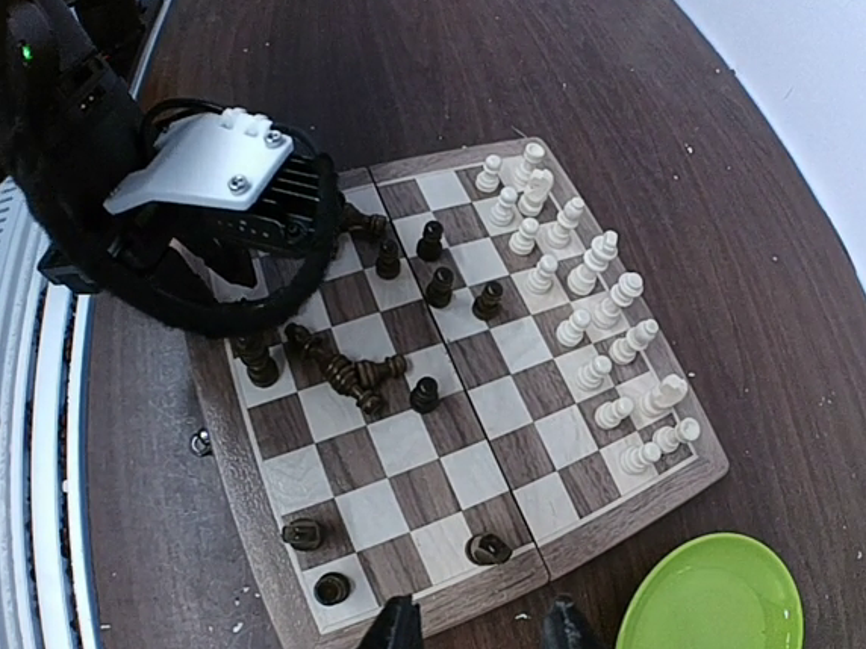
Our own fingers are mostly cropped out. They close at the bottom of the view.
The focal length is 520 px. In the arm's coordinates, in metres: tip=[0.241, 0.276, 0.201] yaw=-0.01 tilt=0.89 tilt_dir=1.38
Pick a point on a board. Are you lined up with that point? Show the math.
Board: at (512, 460)
Spot straight below the gripper: (407, 593)
Error right in the image ≈ 0.053 m
Error up in the image ≈ 0.073 m
Image right, in the arm's axes = (cos(yaw), sin(yaw)) = (cos(-0.01), sin(-0.01)) = (1.000, -0.010)
Image up, in the arm's axes = (-sin(yaw), cos(yaw)) = (0.010, 1.000)
Move = error right × image right + error up × image up = 0.053 × (1.000, -0.010) + 0.073 × (0.010, 1.000) = (0.054, 0.072) m
Goal = tip + move = (0.241, 0.276) + (0.054, 0.072) = (0.295, 0.348) m
Distance to move = √(0.054² + 0.072²) = 0.090 m
Lined up (within 0.02 m)? 0.090 ≥ 0.02, so no
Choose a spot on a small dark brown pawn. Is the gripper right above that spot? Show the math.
Small dark brown pawn: at (441, 285)
Spot straight below the gripper: (407, 593)
Error right in the image ≈ 0.008 m
Error up in the image ≈ 0.163 m
Image right, in the arm's axes = (cos(yaw), sin(yaw)) = (cos(-0.01), sin(-0.01)) = (1.000, -0.010)
Image up, in the arm's axes = (-sin(yaw), cos(yaw)) = (0.010, 1.000)
Move = error right × image right + error up × image up = 0.008 × (1.000, -0.010) + 0.163 × (0.010, 1.000) = (0.010, 0.163) m
Goal = tip + move = (0.241, 0.276) + (0.010, 0.163) = (0.251, 0.439) m
Distance to move = √(0.010² + 0.163²) = 0.163 m
Lined up (within 0.02 m)? 0.163 ≥ 0.02, so no
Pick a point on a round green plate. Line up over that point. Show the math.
Round green plate: at (710, 637)
Spot straight below the gripper: (407, 593)
Error right in the image ≈ 0.190 m
Error up in the image ≈ -0.044 m
Image right, in the arm's axes = (cos(yaw), sin(yaw)) = (cos(-0.01), sin(-0.01)) = (1.000, -0.010)
Image up, in the arm's axes = (-sin(yaw), cos(yaw)) = (0.010, 1.000)
Move = error right × image right + error up × image up = 0.190 × (1.000, -0.010) + (-0.044) × (0.010, 1.000) = (0.190, -0.046) m
Goal = tip + move = (0.241, 0.276) + (0.190, -0.046) = (0.431, 0.230) m
Distance to move = √(0.190² + (-0.046)²) = 0.195 m
Lined up before the move (within 0.02 m)? 0.195 ≥ 0.02, so no
